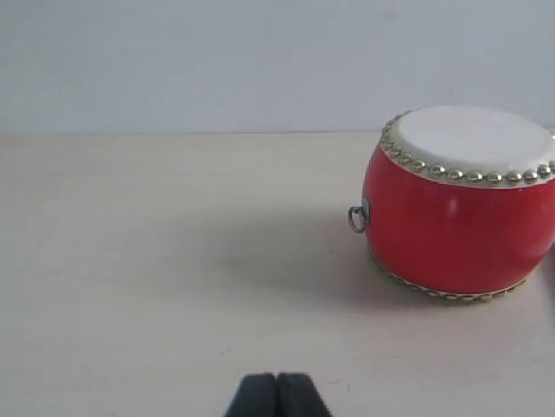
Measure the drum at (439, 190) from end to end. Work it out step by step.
Real size ≈ 13.5 cm
Edge pixels: (369, 161), (554, 238)
Size in pixels = √((554 - 369)² + (238 - 161)²) = 200 px
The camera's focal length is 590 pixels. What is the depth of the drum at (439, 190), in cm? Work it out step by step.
Depth = focal length · real size / size in pixels = 590 · 13.5 / 200 = 39.8 cm
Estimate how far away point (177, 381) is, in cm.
35.3
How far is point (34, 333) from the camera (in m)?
0.386
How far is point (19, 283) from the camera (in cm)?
43.0
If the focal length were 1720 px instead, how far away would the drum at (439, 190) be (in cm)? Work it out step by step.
Depth = focal length · real size / size in pixels = 1720 · 13.5 / 200 = 116.1 cm
